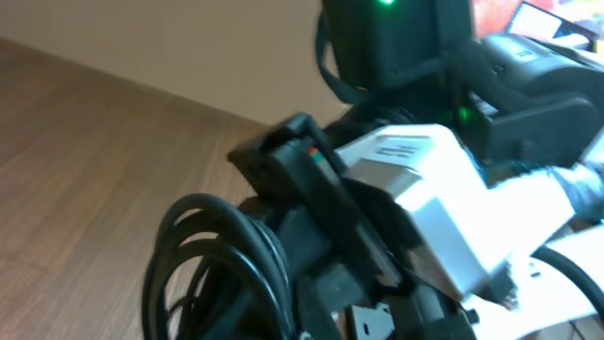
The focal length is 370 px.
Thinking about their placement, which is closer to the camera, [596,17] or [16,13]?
[16,13]

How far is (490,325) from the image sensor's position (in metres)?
0.334

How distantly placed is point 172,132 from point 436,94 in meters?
0.576

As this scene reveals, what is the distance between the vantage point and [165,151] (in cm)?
62.9

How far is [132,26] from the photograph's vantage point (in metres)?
0.711

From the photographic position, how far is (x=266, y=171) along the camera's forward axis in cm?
15.2

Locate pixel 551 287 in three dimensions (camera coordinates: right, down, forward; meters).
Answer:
(0.217, 0.102, 0.330)

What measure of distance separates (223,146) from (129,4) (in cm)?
32.6

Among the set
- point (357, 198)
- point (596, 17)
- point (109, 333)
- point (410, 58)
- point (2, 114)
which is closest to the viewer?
point (357, 198)

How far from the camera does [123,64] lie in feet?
2.472

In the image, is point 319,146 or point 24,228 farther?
point 24,228

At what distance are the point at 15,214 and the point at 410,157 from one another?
1.610ft

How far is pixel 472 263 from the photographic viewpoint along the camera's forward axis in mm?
103

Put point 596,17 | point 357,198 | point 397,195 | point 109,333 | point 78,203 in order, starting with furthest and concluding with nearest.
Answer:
point 596,17 > point 78,203 > point 109,333 > point 357,198 > point 397,195

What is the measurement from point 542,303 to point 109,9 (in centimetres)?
80.6

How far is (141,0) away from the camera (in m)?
0.685

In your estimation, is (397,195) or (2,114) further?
(2,114)

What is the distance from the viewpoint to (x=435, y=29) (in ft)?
0.584

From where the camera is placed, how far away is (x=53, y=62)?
0.717 m

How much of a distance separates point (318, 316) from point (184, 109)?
2.451 feet

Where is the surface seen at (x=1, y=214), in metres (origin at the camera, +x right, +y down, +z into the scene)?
(-0.351, 0.052, 0.421)

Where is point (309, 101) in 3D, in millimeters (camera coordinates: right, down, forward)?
(16, -148, 805)

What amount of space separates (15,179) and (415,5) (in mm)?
523
